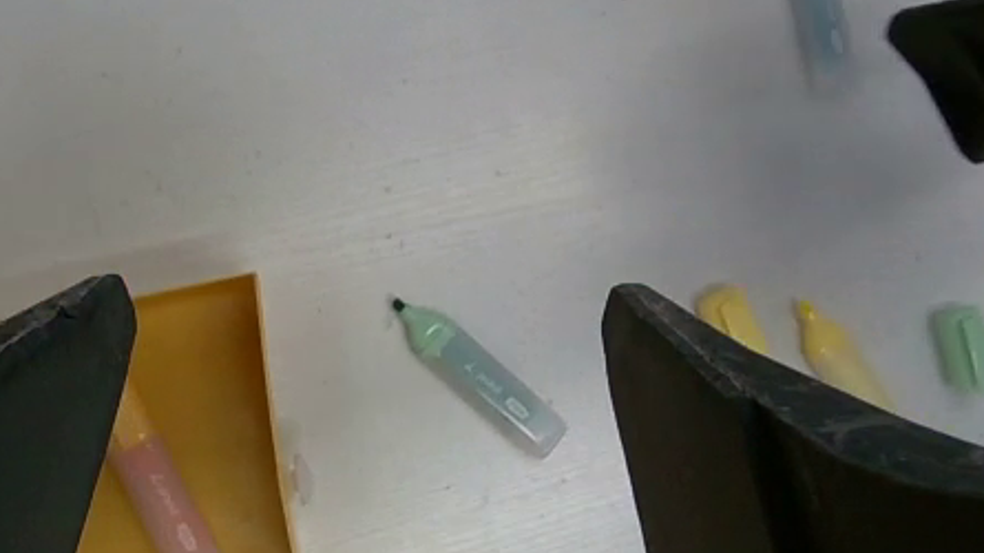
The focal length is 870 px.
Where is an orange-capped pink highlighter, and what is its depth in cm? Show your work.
Location: (182, 538)
Edge pixels: (136, 506), (183, 482)
Size in pixels = √((183 - 136)² + (506 - 482)²) = 53 px
Real size ≈ 2.3 cm
Depth = focal length × real size / size in pixels = 870 × 2.3 / 53 = 37.8 cm
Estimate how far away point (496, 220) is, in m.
0.434
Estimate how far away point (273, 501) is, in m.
0.404
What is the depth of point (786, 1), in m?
0.469
